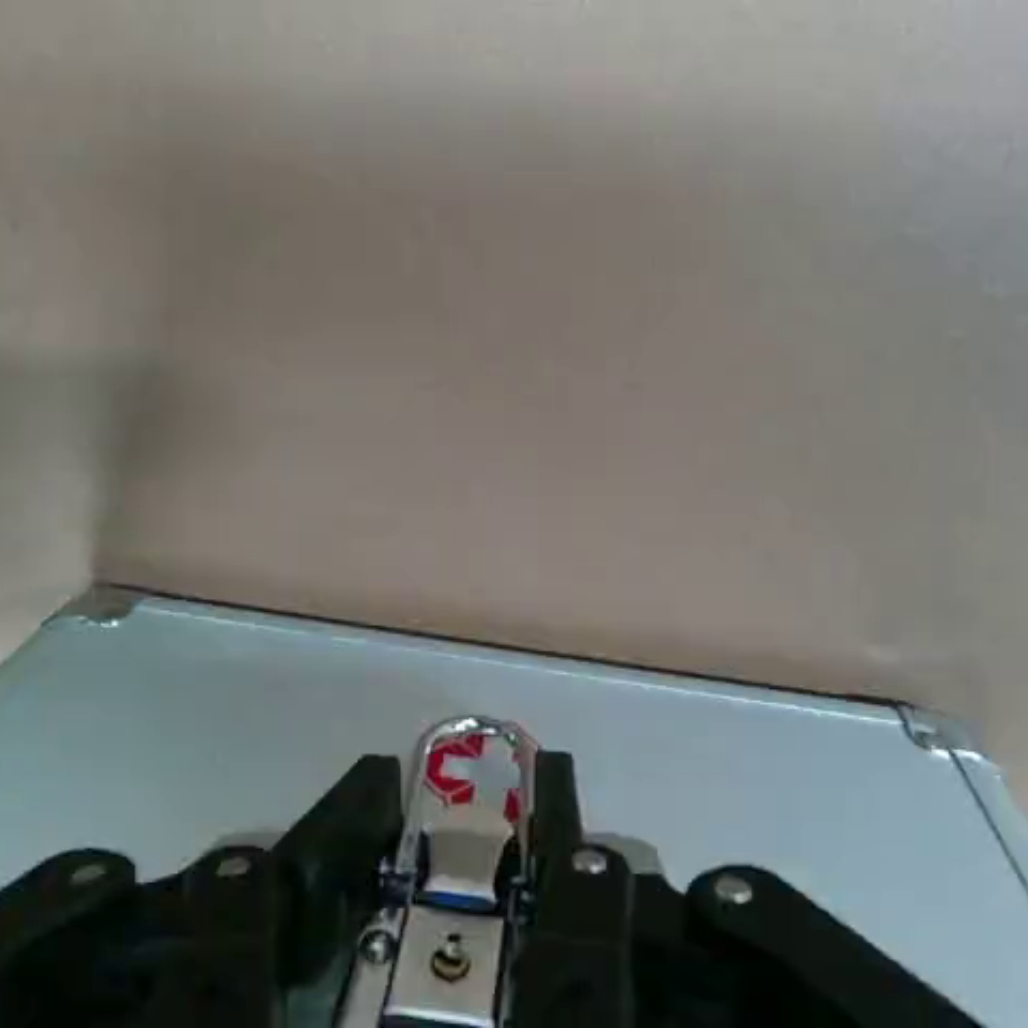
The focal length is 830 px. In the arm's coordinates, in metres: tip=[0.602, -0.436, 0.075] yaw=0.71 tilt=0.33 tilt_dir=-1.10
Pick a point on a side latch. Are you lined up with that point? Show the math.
Side latch: at (465, 774)
Where the gripper would land: (463, 795)
Gap right in the image ≈ -0.001 m
Gap up in the image ≈ -0.004 m
Image right, in the arm's axes = (cos(yaw), sin(yaw)) = (cos(0.71), sin(0.71)) = (0.758, 0.652)
Image up, in the arm's axes = (-sin(yaw), cos(yaw)) = (-0.652, 0.758)
Move = gap right × image right + gap up × image up = -0.001 × (0.758, 0.652) + (-0.004) × (-0.652, 0.758) = (0.002, -0.004) m
Goal = tip + move = (0.602, -0.436) + (0.002, -0.004) = (0.604, -0.440) m
Length of the move = √(0.002² + (-0.004)²) = 0.004 m
Lined up (within 0.02 m)? 0.004 < 0.02, so yes
